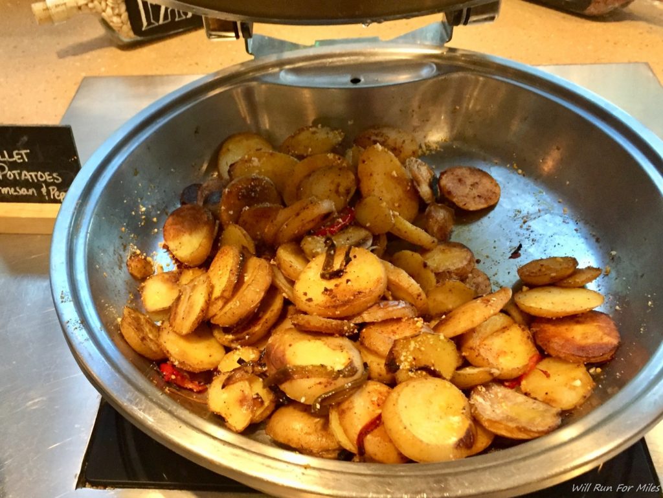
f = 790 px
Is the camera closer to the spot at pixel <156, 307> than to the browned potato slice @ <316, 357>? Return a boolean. false
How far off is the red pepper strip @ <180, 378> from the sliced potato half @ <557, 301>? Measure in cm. ~22cm
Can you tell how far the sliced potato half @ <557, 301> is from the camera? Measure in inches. ~18in
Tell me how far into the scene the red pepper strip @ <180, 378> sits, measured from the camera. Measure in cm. ~45cm
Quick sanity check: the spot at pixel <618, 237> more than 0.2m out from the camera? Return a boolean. true
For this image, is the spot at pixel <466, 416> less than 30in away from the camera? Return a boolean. true
